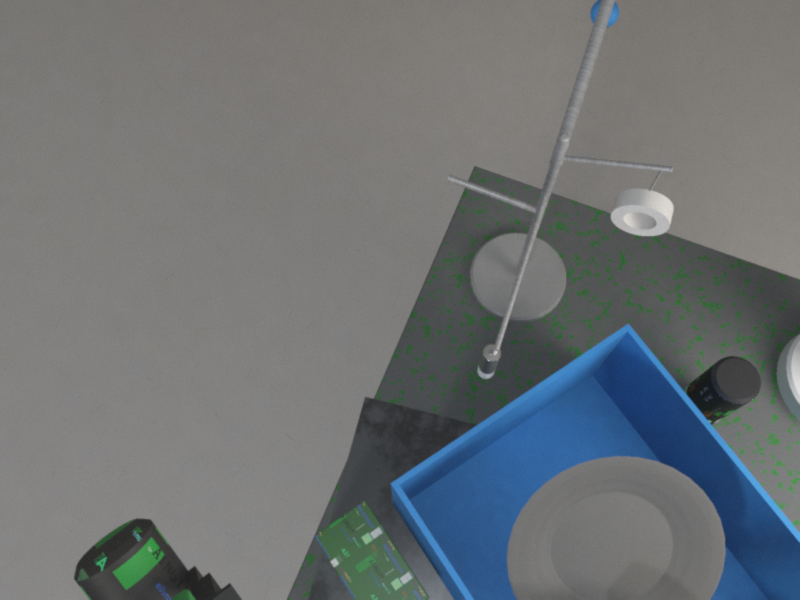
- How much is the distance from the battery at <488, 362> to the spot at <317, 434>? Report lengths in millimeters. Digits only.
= 951
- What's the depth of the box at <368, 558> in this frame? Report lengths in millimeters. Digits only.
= 845
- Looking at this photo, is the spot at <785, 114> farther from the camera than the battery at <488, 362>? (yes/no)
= Yes.
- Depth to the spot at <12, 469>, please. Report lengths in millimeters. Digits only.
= 1666
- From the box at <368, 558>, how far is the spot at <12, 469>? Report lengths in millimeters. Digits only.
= 1136
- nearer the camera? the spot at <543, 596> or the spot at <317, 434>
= spot at <543, 596>
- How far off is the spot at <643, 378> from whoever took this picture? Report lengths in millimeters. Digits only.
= 863
